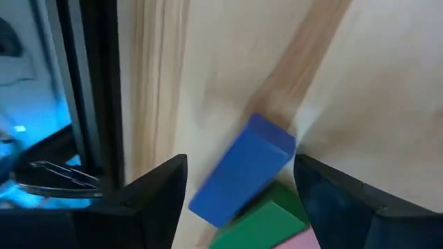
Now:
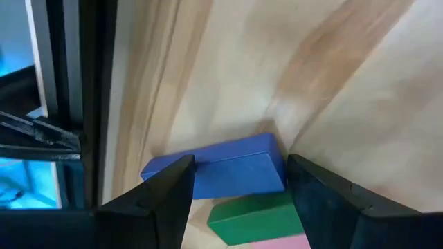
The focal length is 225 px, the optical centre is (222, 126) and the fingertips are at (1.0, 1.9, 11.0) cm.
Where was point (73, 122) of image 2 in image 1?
[96, 167]
